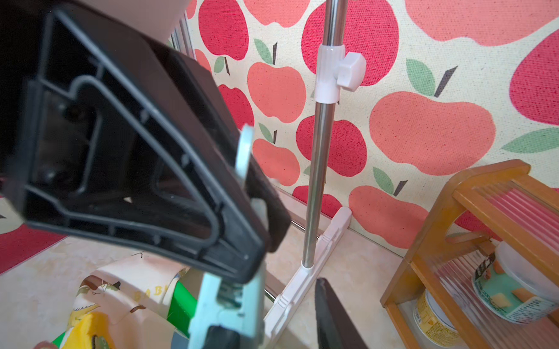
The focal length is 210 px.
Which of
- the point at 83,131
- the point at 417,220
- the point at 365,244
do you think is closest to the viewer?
the point at 83,131

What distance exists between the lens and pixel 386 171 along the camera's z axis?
18.00 inches

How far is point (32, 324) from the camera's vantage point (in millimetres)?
397

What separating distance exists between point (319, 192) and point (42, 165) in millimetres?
271

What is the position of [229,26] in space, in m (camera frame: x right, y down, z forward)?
(-0.128, -0.353, 0.537)

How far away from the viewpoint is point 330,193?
57.5 centimetres

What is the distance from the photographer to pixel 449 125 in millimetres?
356

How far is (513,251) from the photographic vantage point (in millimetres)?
258

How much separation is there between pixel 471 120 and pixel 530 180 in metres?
0.13

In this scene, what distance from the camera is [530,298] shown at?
235 mm

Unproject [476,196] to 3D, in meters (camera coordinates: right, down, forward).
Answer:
(0.209, 0.022, 0.223)

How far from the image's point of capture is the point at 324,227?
56.6 cm

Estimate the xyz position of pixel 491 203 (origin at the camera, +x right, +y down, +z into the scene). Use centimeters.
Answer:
(22.7, 2.9, 22.5)

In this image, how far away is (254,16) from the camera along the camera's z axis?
1.595 ft

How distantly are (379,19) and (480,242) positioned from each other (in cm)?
37.4

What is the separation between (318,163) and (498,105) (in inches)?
11.44

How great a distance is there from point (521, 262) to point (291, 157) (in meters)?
0.46

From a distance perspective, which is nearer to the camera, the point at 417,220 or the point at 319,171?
the point at 319,171

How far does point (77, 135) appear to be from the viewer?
62 millimetres

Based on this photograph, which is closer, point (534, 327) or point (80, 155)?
point (80, 155)

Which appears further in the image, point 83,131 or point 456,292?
point 456,292

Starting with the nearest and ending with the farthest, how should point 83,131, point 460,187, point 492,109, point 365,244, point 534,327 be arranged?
point 83,131
point 460,187
point 534,327
point 492,109
point 365,244

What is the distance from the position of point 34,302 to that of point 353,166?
708 millimetres
